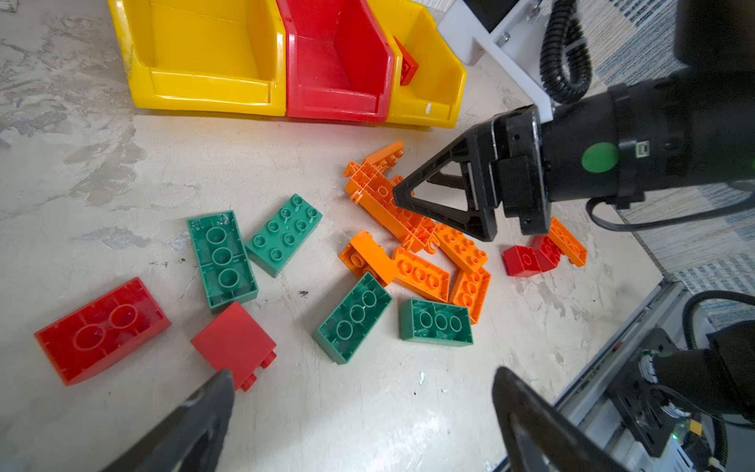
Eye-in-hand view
(1) Cutting away the image from the top down, is the green lego at x=273, y=244 gone before the green brick at x=339, y=335?
Solution: yes
(2) If the image were displayed upside down on a monitor, which of the green lego at x=273, y=244 or the green brick at x=339, y=335 would a viewer see further down the screen?
Solution: the green lego
